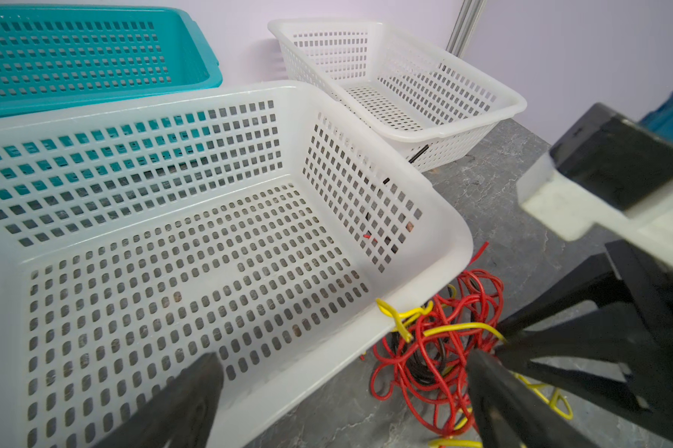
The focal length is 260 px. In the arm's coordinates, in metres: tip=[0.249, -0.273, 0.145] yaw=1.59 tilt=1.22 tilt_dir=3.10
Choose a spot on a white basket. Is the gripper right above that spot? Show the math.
White basket: pixel (174, 224)
Spot straight below the gripper: (311, 424)
Offset right in the image ≈ -0.158 m
Offset up in the image ≈ 0.161 m
Image right, in the arm's axes = (cos(yaw), sin(yaw)) = (cos(1.59), sin(1.59)) = (-0.019, 1.000)
Image up, in the arm's axes = (-sin(yaw), cos(yaw)) = (-1.000, -0.019)
Move = offset right * image right + offset up * image up = -0.158 * (-0.019, 1.000) + 0.161 * (-1.000, -0.019) = (-0.158, -0.161) m
Goal = tip + move = (0.249, -0.273) + (-0.158, -0.161) = (0.091, -0.434) m
Distance to move = sqrt((-0.158)^2 + (-0.161)^2) = 0.226 m
Lined up (within 0.02 m)? 0.226 >= 0.02, so no
